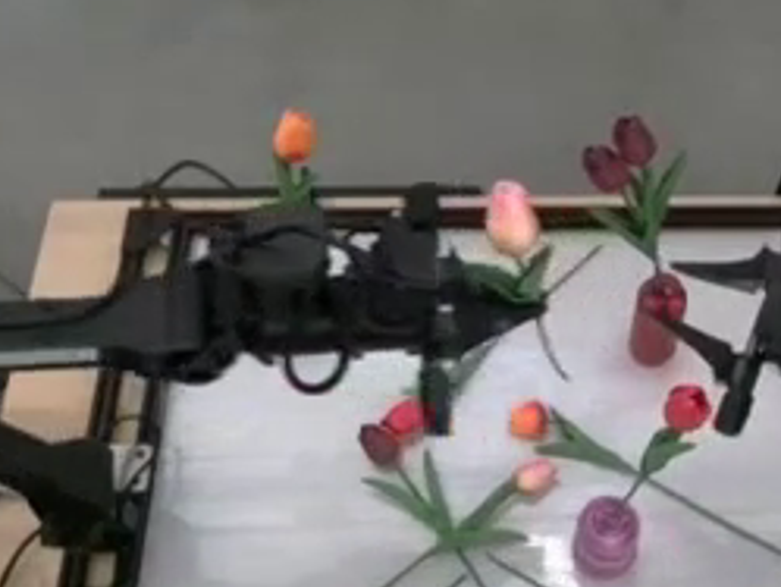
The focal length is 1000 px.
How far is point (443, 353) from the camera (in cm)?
71.5
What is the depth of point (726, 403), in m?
0.76
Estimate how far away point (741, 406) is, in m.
0.76
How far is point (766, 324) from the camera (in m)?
0.71
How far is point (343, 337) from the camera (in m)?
0.70
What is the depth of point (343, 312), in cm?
69.7
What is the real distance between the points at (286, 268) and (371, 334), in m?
0.10
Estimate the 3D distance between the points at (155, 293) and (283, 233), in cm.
12.4
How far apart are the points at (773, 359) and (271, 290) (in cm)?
34.8
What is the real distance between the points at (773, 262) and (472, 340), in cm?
24.1
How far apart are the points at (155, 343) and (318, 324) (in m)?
0.11
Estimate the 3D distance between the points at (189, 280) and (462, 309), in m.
0.19
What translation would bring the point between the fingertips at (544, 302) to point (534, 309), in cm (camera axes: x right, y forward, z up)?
-0.7, -0.7, -0.5
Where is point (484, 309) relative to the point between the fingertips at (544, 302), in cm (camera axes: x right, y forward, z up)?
-4.3, -2.2, -0.6
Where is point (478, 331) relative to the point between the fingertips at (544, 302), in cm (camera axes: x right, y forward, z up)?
-4.9, -0.3, -2.1
